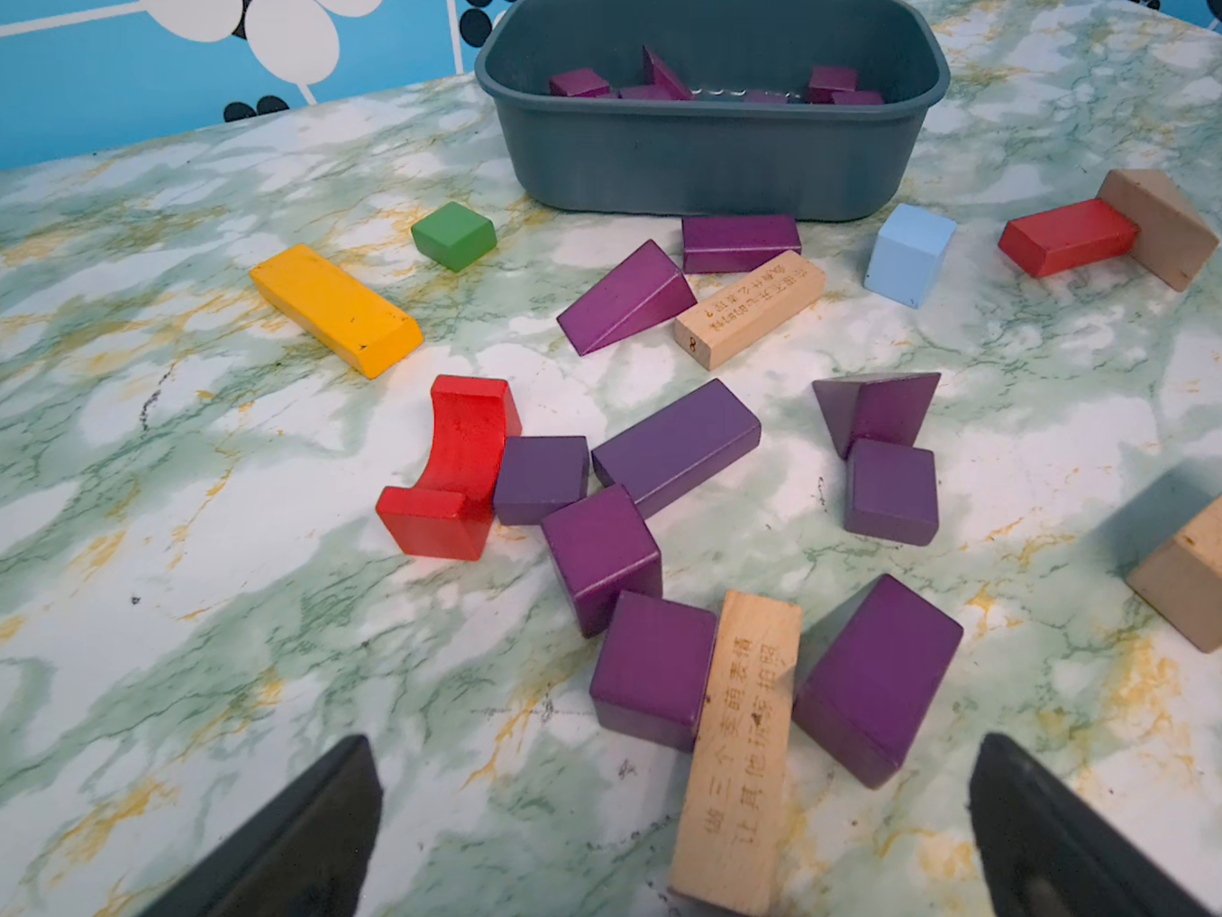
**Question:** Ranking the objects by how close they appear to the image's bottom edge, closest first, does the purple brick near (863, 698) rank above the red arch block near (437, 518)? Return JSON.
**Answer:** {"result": "yes"}

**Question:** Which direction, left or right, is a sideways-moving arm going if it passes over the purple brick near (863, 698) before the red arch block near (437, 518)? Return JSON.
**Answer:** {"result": "left"}

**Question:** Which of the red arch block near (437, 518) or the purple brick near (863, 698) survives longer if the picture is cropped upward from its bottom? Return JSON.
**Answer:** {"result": "the red arch block"}

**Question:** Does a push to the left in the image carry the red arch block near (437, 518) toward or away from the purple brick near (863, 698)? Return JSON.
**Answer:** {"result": "away from"}

